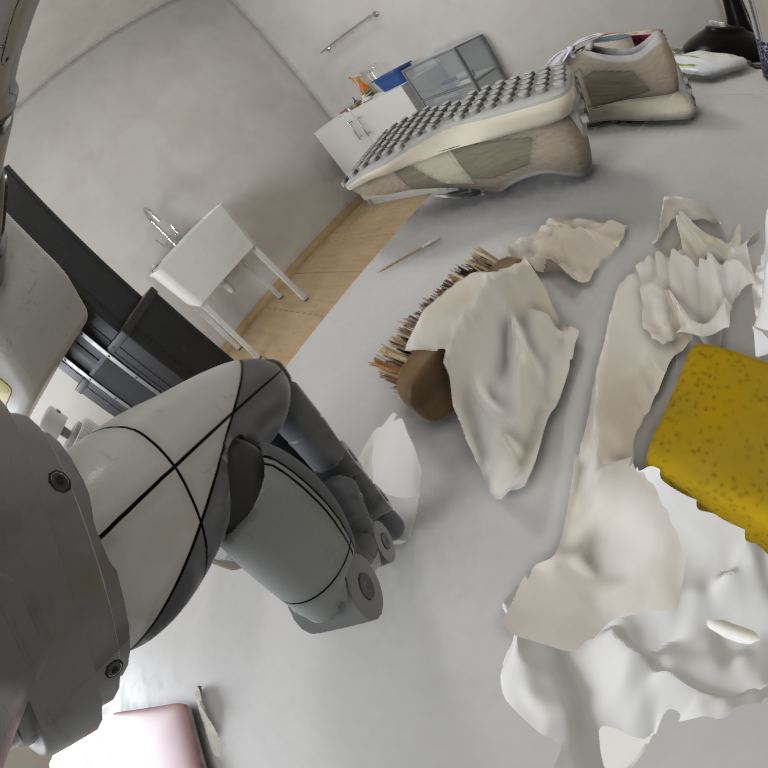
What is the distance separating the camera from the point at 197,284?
1884 mm

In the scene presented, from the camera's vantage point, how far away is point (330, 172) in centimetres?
283.1

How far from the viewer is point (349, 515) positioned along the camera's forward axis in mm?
134

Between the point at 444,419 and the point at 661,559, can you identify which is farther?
the point at 444,419

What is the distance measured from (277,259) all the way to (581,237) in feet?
9.406

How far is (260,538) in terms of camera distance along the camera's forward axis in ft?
0.253

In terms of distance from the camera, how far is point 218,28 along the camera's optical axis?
177.3 centimetres

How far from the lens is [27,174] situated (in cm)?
133.9

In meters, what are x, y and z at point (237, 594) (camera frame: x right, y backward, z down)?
(-0.101, -0.215, 0.145)

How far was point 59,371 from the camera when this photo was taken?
1852mm

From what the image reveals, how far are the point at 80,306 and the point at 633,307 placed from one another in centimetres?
58.5

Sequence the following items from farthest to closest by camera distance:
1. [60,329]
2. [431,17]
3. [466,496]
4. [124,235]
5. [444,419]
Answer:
[124,235] > [431,17] > [60,329] > [444,419] > [466,496]

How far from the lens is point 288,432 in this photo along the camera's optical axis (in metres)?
0.143

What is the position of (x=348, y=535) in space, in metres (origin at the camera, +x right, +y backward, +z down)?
(-0.010, -0.095, 0.041)

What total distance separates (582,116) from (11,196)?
728mm

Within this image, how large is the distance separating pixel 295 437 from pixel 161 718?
0.259m

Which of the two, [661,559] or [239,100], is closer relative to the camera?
[661,559]

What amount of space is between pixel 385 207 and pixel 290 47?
1.661 m

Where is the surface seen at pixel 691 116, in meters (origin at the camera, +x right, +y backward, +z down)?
(0.332, -0.227, -0.289)

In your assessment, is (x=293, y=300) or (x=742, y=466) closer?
(x=742, y=466)

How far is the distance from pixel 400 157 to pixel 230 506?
0.332 meters

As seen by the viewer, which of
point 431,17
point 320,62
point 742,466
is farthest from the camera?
point 320,62

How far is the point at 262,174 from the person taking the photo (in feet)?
8.104
